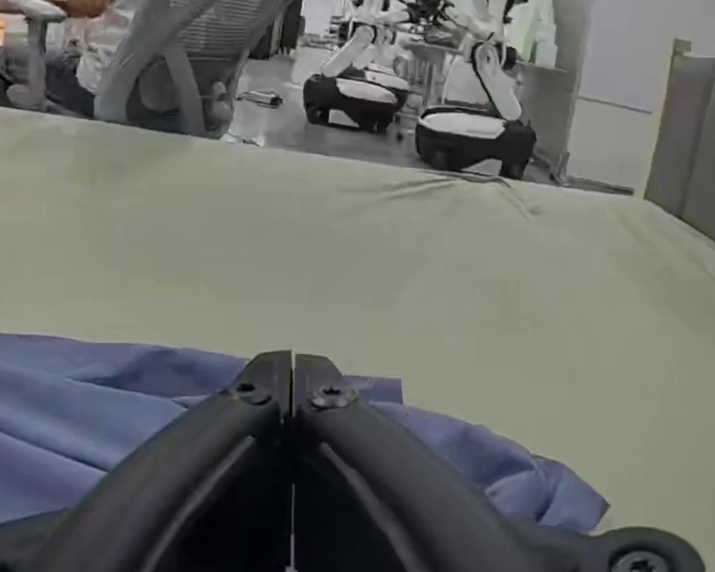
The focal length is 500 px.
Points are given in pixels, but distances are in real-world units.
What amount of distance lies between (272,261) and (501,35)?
2.554 meters

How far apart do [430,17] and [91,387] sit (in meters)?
2.990

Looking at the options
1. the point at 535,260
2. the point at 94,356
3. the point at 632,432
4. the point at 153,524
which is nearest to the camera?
the point at 153,524

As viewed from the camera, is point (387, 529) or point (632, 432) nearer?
point (387, 529)

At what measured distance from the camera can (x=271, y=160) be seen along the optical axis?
89.2 centimetres

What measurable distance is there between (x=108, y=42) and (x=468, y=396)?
1.068 meters

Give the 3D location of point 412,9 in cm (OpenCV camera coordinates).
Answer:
(38.2, -168.9, 279.3)

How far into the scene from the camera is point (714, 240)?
0.824m

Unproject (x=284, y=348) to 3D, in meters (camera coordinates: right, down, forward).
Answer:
(-0.059, 0.053, 0.422)

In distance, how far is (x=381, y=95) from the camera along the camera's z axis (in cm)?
349.6

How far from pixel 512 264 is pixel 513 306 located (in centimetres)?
11.8

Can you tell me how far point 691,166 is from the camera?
0.882 metres

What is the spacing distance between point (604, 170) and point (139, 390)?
3.180 metres

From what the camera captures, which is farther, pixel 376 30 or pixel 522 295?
pixel 376 30

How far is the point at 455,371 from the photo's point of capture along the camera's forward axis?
0.433 m

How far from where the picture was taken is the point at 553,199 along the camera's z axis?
96.5 cm

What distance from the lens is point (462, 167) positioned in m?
2.802

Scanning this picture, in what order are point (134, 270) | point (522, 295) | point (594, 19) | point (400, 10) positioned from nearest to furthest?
point (134, 270) < point (522, 295) < point (594, 19) < point (400, 10)

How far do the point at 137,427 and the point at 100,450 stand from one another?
0.087 ft

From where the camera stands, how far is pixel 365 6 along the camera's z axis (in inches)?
123.43

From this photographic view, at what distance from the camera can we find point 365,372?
0.413 meters

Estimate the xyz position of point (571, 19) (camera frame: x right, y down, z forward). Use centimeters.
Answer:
(143.7, -160.0, 275.1)
